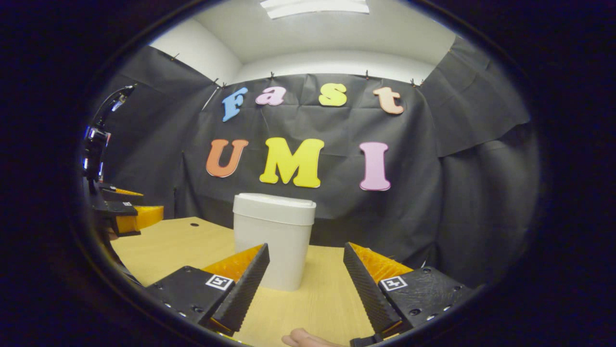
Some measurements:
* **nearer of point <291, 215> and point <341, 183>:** point <291, 215>
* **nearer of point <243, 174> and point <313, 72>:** point <243, 174>
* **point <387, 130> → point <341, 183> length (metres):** 0.45
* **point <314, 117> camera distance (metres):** 0.90
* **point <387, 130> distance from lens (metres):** 0.79
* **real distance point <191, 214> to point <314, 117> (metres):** 1.15
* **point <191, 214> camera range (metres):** 0.85
